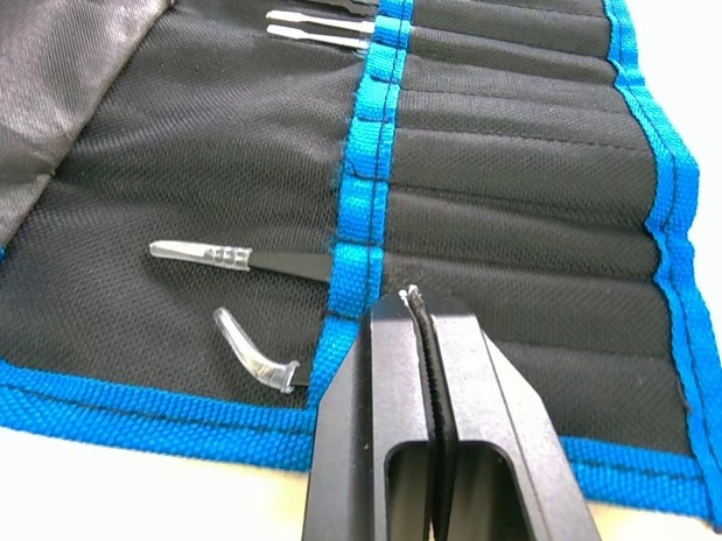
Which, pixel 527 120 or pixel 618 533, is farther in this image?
pixel 527 120

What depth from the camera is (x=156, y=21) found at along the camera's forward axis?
0.499 ft

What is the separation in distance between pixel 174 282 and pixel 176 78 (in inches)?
2.83

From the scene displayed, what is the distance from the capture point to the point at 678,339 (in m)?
0.102

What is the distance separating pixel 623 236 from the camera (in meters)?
0.114

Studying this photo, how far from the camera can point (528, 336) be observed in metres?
0.103

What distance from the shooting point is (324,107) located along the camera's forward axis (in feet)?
0.435

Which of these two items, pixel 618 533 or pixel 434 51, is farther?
pixel 434 51

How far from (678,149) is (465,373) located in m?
0.102

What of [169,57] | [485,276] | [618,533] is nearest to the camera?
[618,533]

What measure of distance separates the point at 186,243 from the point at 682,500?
11.8 cm

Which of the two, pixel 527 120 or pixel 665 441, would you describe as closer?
pixel 665 441

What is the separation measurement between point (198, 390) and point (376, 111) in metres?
0.088

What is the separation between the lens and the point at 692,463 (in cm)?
8.8

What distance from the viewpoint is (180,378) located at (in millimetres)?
96

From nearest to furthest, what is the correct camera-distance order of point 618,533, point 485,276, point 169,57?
point 618,533 → point 485,276 → point 169,57

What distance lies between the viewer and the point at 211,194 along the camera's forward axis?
0.117 meters

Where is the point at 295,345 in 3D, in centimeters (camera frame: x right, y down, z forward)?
(-1.4, 1.7, 10.1)

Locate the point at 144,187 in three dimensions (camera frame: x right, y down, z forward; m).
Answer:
(-0.057, -0.022, 0.119)

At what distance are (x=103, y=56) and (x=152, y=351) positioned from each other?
3.85 inches

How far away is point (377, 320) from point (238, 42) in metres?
0.115

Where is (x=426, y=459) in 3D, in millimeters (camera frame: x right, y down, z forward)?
(8, 24, 57)

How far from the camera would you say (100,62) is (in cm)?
13.7
